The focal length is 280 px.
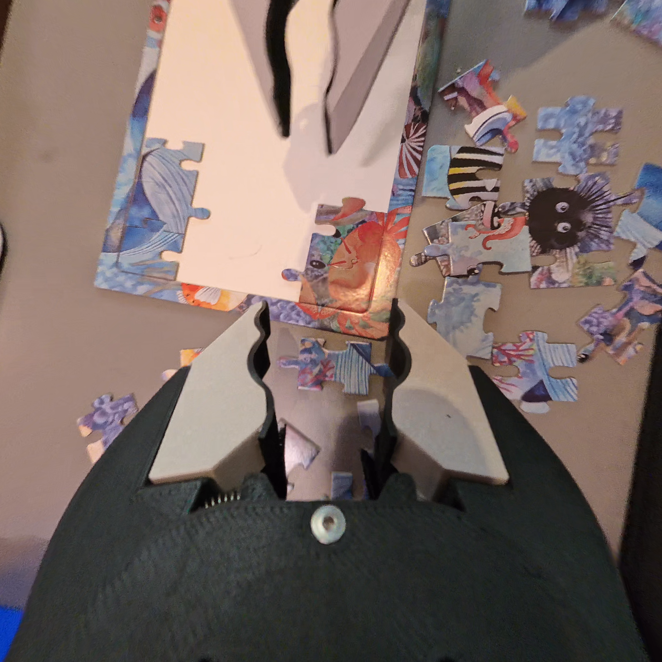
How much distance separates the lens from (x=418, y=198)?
0.181 metres

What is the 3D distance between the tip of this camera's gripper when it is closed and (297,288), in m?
0.045

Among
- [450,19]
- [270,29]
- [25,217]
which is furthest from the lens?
[25,217]

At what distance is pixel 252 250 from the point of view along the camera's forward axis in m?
0.193

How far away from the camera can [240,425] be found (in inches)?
2.80

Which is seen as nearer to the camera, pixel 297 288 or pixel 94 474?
pixel 94 474

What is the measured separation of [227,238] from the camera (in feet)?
0.644

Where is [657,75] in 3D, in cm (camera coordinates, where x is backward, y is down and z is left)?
(-16.7, -15.4, -19.6)

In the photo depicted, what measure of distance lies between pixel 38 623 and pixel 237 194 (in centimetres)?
21.0

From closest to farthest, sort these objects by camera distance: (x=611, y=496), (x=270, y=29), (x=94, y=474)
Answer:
(x=94, y=474) → (x=270, y=29) → (x=611, y=496)

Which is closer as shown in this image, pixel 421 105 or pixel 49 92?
pixel 421 105

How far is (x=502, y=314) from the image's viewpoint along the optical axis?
172 mm

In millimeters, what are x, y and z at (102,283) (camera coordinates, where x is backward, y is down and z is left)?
(-205, -35, 168)

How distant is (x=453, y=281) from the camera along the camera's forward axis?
6.94 inches

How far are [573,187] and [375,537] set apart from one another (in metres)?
0.223

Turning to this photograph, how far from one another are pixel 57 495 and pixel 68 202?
0.217 meters

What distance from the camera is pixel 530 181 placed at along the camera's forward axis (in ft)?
0.568

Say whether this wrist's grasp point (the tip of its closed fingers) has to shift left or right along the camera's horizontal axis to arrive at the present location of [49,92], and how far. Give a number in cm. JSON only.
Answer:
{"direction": "left", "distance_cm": 22.1}

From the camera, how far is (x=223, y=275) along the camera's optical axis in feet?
0.640

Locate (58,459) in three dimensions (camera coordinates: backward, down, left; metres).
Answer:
(-0.202, 0.093, 0.199)

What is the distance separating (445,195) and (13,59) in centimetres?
35.8

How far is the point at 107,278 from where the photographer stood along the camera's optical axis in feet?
0.672

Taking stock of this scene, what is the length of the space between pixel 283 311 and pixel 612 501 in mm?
225

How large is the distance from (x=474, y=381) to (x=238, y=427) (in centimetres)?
6.9

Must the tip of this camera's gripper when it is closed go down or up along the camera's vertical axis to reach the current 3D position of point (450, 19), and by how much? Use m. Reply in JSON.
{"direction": "up", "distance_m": 0.190}

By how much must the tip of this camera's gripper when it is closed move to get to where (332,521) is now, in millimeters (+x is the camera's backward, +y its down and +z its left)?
(100, 51, 0)

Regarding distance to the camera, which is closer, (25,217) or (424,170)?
(424,170)
